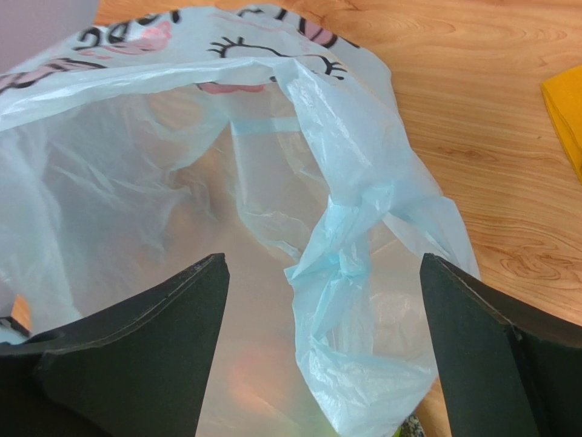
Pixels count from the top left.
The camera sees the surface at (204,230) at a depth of 43.4 centimeters.
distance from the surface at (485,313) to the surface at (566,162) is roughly 29.6 centimeters
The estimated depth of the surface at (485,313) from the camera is 8.4 centimeters.
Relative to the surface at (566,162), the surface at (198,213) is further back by 12.9 centimeters.
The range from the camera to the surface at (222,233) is 43.4 centimeters.
